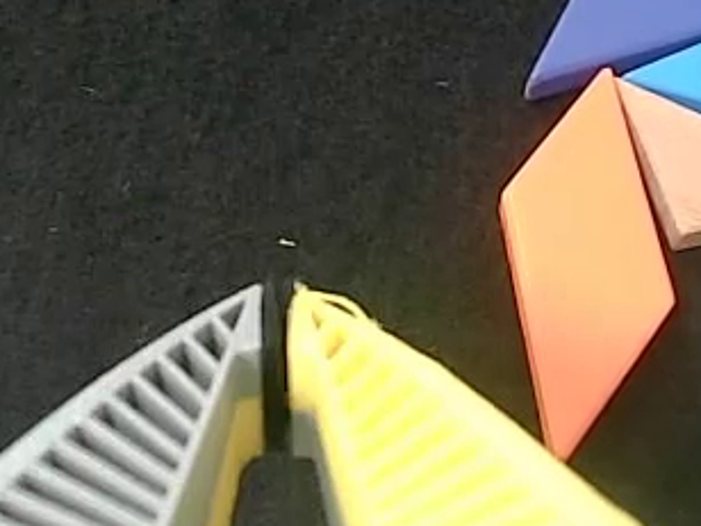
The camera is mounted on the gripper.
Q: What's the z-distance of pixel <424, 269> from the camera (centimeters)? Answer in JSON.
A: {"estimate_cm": 18.5}
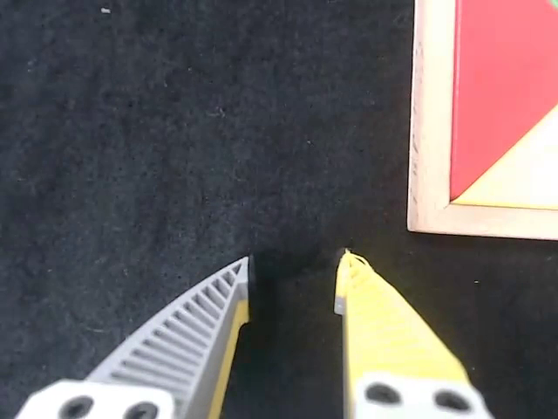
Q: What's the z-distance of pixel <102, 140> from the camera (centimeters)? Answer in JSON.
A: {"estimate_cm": 12.9}
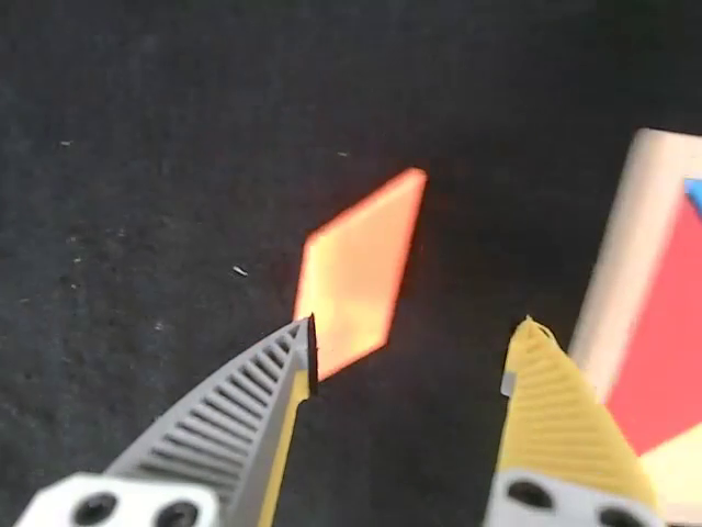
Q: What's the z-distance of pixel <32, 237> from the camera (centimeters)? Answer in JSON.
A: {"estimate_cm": 13.2}
